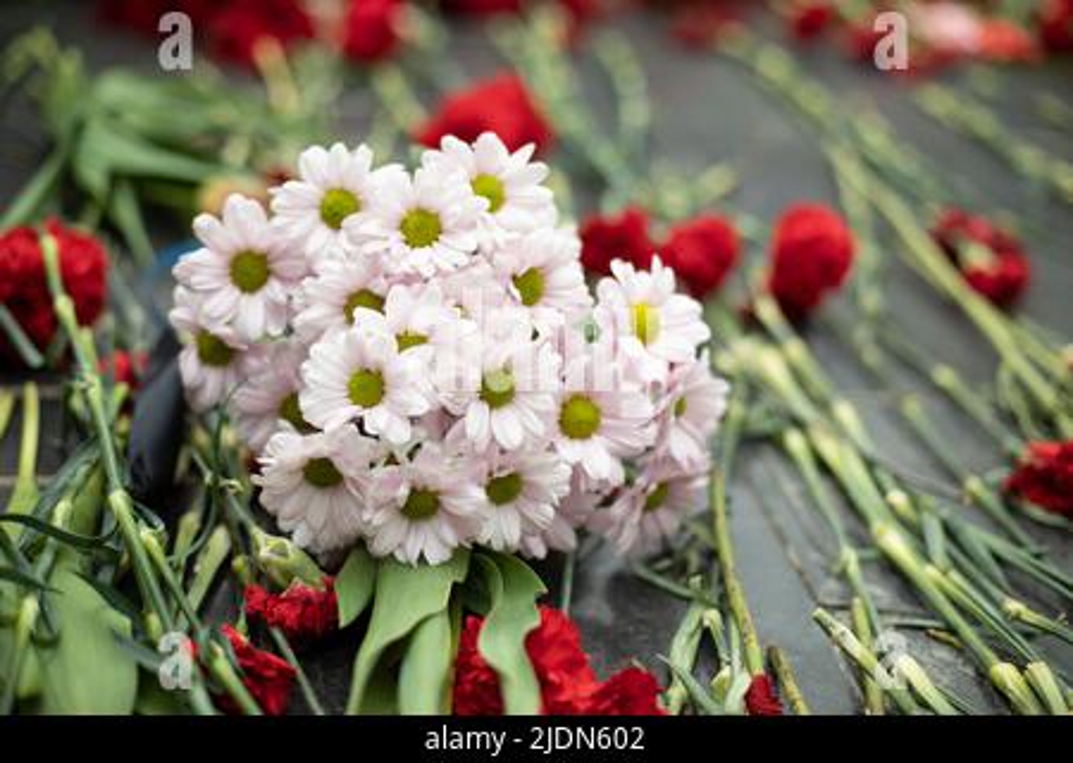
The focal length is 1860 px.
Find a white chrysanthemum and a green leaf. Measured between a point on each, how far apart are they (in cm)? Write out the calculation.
White chrysanthemum: at (242, 270), depth ≈ 77.6 cm
Green leaf: at (511, 630), depth ≈ 72.0 cm
Offset across the image ≈ 18.3 cm
Depth offset = 77.6 - 72.0 = 5.6 cm
Straight-line distance = √(offset across the image² + depth offset²) = √(18.3² + 5.6²) = 19.1 cm
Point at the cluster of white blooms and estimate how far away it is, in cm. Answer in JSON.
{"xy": [444, 363], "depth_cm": 72.1}
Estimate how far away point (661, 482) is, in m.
0.80
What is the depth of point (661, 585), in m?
0.80
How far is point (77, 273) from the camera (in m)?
0.88
